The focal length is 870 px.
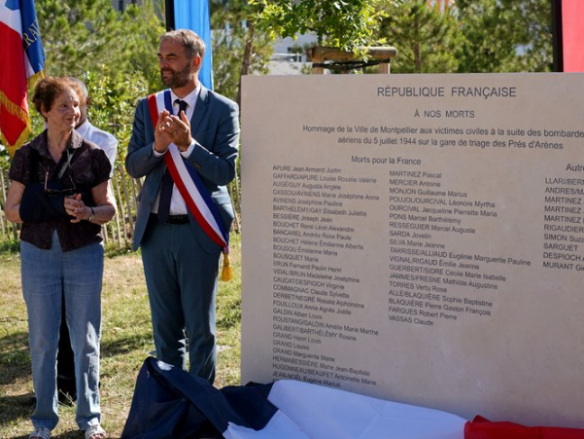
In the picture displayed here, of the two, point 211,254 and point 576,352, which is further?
point 211,254

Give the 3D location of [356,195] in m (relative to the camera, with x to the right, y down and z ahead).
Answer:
(0.29, -0.11, 3.98)

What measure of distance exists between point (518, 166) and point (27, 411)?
10.9 ft

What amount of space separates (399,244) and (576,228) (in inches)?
30.3

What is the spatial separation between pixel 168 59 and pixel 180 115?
38cm

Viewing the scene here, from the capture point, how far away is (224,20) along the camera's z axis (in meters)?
17.2

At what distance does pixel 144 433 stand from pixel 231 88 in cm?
1485

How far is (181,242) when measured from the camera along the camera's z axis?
4.60 m

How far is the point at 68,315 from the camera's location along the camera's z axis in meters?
4.66

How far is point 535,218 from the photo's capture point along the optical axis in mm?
3584

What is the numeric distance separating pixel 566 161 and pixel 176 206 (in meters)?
2.07

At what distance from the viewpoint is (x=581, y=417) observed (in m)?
3.61

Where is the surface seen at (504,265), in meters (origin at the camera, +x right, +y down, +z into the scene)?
(0.90, 0.19, 3.67)

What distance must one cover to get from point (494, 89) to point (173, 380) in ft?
6.30

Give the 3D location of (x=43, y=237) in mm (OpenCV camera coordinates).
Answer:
(-1294, 91, 4500)

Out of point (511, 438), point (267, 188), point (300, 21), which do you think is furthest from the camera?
point (300, 21)

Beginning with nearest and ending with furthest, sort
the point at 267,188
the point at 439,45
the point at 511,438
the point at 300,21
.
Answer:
1. the point at 511,438
2. the point at 267,188
3. the point at 300,21
4. the point at 439,45

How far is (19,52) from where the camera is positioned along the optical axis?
624 cm

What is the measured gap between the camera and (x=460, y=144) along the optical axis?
12.2ft

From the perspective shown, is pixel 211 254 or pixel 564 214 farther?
pixel 211 254

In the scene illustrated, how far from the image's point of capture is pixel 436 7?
57.6 ft

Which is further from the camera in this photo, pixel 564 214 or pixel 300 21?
pixel 300 21

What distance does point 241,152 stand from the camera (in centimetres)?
431
